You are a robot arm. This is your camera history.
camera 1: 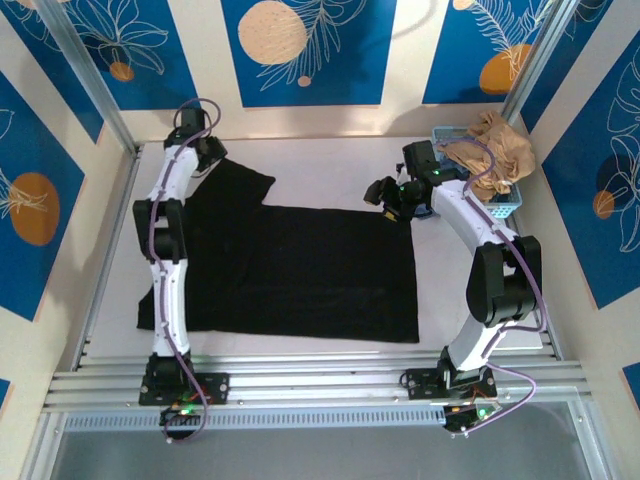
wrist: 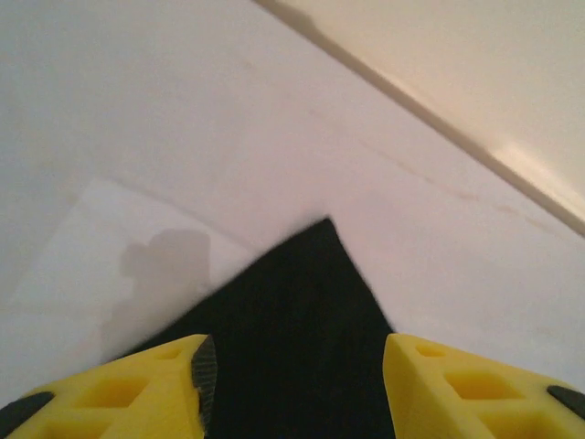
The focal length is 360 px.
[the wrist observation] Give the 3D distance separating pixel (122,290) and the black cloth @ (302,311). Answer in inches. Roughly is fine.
3 inches
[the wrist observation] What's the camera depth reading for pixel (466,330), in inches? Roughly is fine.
7 inches
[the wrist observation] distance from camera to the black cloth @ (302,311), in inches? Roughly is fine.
6 inches
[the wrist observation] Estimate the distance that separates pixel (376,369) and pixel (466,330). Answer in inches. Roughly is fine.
2 inches
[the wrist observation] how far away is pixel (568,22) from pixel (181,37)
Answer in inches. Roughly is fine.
10 inches
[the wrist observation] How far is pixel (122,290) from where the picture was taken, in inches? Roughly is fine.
5 inches
